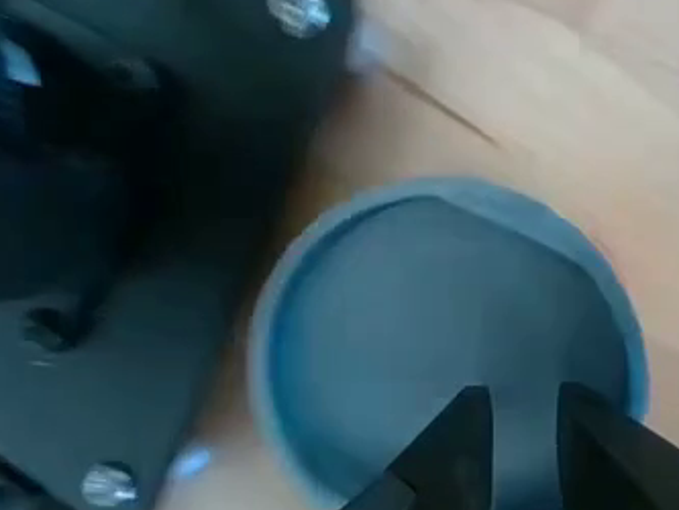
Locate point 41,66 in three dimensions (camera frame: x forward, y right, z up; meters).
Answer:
(0.129, -0.052, 0.033)

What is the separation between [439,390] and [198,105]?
0.242 ft

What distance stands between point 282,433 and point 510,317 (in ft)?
0.163

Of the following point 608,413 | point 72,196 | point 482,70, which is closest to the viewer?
point 608,413

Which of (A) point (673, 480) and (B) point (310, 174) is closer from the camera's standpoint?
(A) point (673, 480)

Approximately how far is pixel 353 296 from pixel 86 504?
79 mm

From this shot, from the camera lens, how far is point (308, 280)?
0.441 ft

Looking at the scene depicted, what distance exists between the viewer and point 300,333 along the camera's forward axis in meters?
0.136

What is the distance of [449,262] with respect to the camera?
125 millimetres

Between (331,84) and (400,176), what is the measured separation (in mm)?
30

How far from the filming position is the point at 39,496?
16.4 cm

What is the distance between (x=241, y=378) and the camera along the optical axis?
17.1 centimetres

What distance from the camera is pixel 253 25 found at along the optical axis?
0.135m

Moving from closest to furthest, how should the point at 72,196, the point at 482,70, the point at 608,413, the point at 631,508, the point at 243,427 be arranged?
the point at 631,508 → the point at 608,413 → the point at 72,196 → the point at 482,70 → the point at 243,427

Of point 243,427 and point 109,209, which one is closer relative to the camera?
point 109,209

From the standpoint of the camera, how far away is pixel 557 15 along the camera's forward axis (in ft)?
0.447

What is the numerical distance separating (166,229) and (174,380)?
0.032 metres

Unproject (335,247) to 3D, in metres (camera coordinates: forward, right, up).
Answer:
(0.132, 0.000, 0.001)

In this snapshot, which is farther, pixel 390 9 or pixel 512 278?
pixel 390 9

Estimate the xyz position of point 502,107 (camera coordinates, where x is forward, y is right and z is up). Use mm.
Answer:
(142, 36, 32)

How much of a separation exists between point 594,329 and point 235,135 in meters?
0.079

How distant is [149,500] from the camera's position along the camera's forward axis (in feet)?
0.494

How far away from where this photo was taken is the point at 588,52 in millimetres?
133
